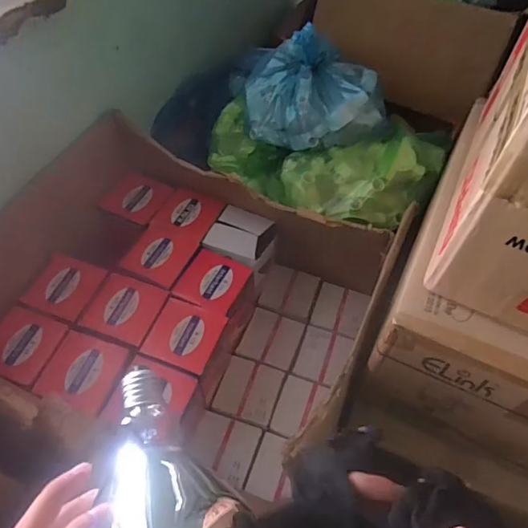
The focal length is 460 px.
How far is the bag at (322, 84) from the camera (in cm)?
86.5
